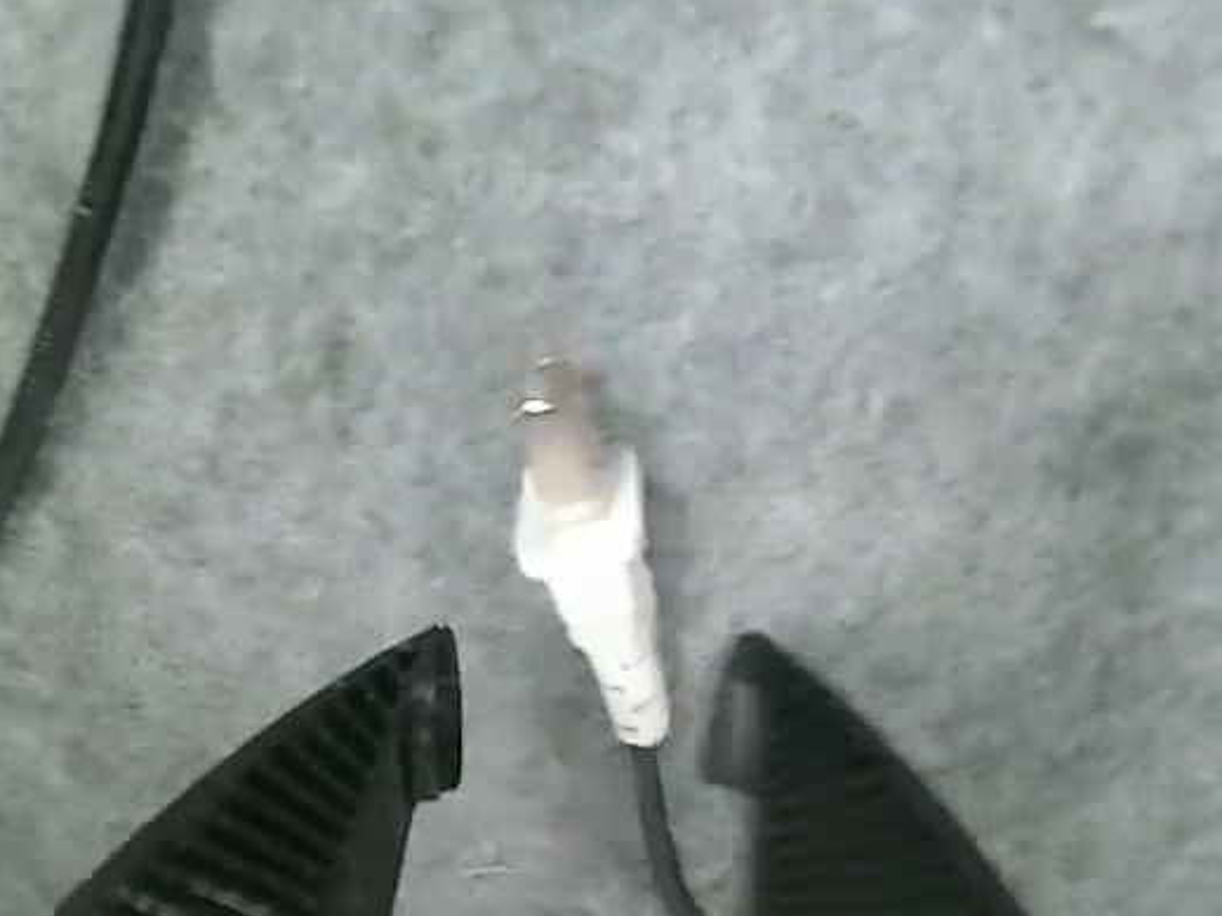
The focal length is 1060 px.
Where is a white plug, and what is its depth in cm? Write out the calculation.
Pixel: (582, 535)
Endpoints: (519, 562), (643, 547)
Apparent span = √((643 − 519)² + (562 − 547)²) = 125 px
Physical span ≈ 1.7 cm
Depth = focal length × physical span ÷ apparent span = 1060 × 1.7 ÷ 125 = 14.4 cm
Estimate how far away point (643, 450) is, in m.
0.141
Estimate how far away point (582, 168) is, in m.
0.125
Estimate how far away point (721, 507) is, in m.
0.144
